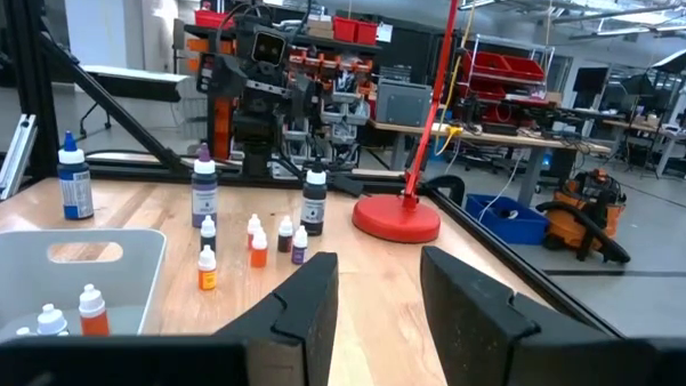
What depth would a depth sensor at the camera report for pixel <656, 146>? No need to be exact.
5.0m
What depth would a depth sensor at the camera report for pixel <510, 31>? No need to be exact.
5.0m
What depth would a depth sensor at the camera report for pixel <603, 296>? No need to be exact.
2.2m
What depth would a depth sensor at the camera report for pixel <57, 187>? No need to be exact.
0.6m
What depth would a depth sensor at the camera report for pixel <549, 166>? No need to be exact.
3.6m
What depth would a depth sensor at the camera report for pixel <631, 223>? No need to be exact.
3.7m
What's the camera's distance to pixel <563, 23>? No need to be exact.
4.9m
